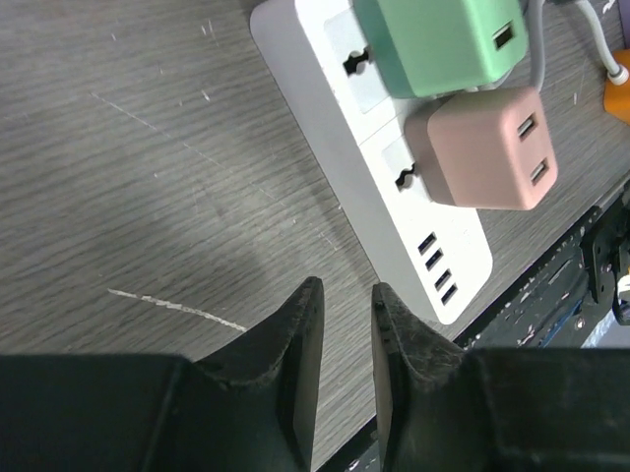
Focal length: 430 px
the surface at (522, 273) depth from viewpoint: 29.6 centimeters
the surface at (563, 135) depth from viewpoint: 30.2 centimeters
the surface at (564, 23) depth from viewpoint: 28.4 centimeters
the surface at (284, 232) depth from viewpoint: 17.8 centimeters
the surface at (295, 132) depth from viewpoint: 17.6 centimeters
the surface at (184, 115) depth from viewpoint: 15.1 centimeters
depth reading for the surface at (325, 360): 19.9 centimeters
